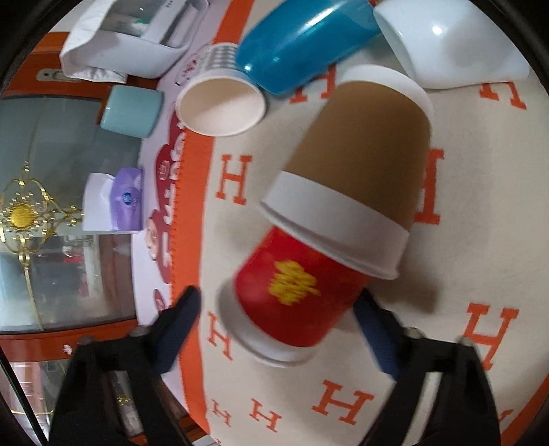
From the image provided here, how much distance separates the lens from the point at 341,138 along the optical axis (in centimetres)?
6.8

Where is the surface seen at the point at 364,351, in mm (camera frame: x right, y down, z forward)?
(62, 81, 118)

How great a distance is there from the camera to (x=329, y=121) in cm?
7.3

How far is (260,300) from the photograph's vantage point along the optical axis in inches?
3.40

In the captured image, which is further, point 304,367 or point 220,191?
point 220,191

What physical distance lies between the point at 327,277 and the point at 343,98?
72mm

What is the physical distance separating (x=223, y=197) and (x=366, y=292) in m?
0.155

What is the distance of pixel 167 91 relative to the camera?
12.97 inches

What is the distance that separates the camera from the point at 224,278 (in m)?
0.203

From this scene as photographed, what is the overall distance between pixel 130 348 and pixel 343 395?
154mm

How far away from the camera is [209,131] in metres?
0.175

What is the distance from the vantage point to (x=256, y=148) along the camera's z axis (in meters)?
0.173

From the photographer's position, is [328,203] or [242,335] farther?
[242,335]

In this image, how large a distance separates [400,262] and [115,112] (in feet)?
1.563

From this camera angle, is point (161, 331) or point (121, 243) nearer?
point (161, 331)

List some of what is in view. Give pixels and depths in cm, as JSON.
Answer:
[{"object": "brown cup", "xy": [360, 165], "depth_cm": 6.4}, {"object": "red cup", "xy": [292, 302], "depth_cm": 8.0}]

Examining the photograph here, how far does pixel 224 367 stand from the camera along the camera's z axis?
8.46 inches

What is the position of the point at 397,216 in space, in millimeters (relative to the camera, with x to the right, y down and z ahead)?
(44, -6, 65)
